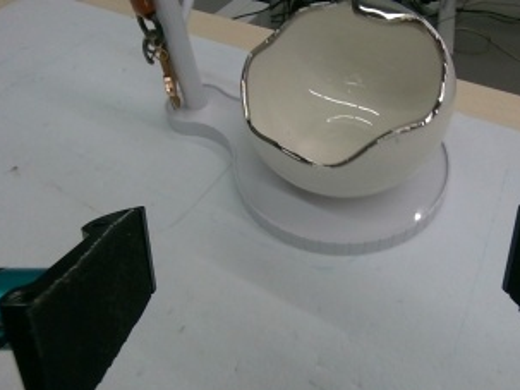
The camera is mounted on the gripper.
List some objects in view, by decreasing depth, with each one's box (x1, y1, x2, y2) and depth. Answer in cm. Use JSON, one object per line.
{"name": "white ceramic bowl", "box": [242, 2, 455, 198], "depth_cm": 28.7}
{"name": "white stand", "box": [154, 0, 208, 108], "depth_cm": 27.8}
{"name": "white stand", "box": [170, 88, 450, 254], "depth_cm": 25.8}

